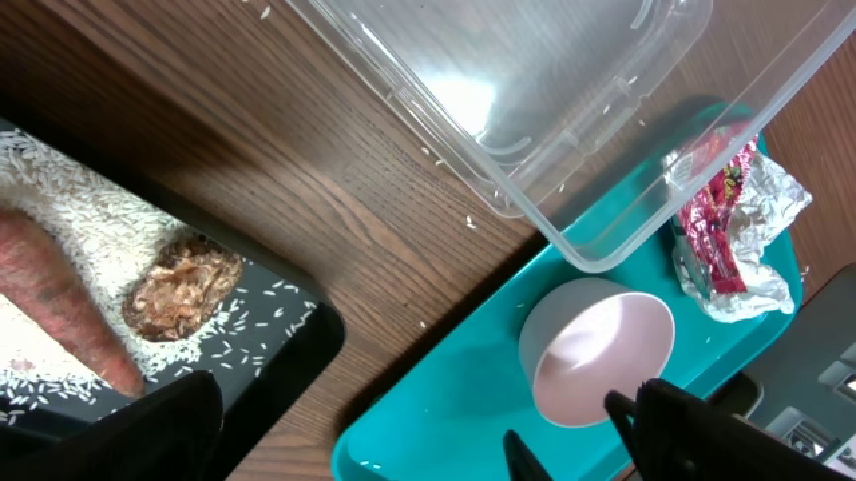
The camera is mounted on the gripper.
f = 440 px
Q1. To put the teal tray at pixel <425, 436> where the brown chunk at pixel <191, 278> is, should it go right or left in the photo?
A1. left

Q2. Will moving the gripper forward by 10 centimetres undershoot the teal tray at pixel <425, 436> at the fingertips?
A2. yes

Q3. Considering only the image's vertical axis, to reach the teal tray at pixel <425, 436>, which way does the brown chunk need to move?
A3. down

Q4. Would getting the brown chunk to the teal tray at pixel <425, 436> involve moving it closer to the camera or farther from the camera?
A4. farther

